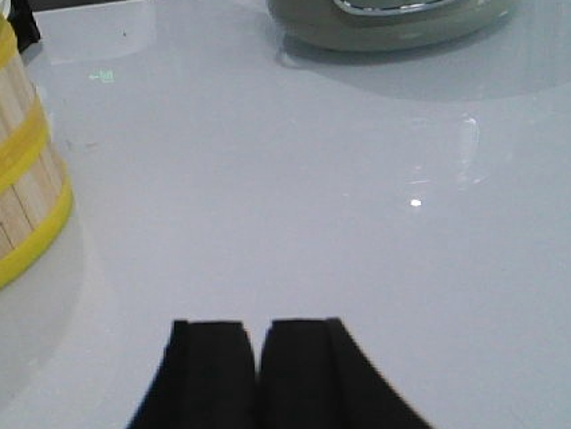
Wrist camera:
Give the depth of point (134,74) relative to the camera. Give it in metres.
0.647

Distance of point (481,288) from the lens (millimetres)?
339

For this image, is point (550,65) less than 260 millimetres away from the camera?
No

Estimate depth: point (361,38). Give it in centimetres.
56.0

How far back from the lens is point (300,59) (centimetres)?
61.3

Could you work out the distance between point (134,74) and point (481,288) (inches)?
17.0

